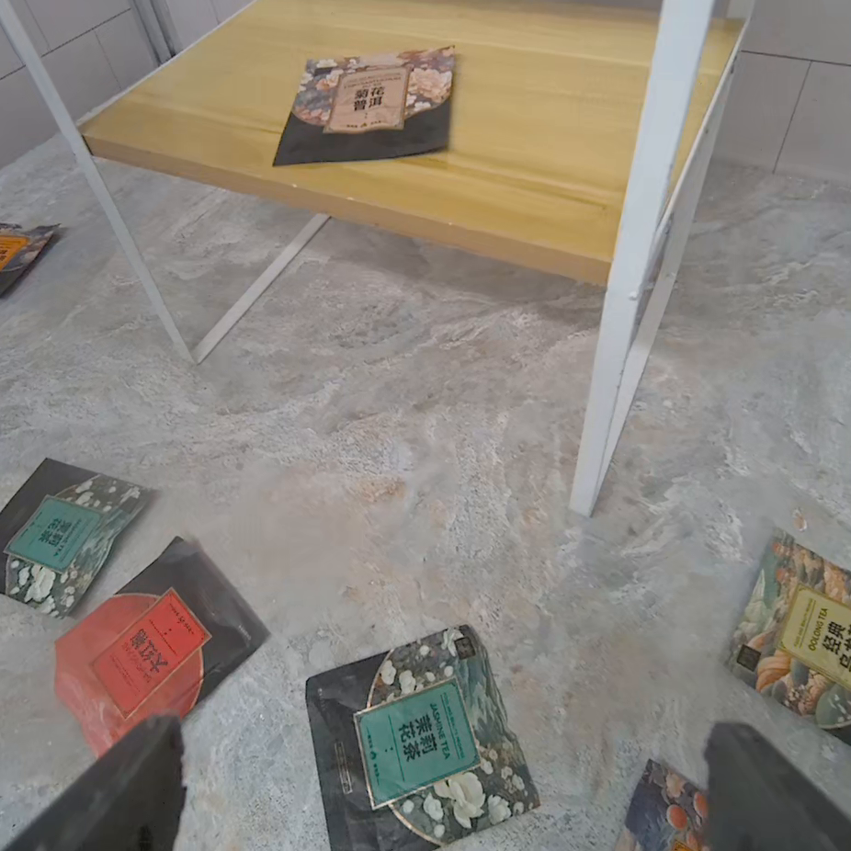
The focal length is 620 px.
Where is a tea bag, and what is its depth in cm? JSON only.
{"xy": [368, 101], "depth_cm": 30.6}
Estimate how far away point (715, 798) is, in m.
0.091
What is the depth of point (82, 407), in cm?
43.5
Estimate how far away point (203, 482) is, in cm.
38.4
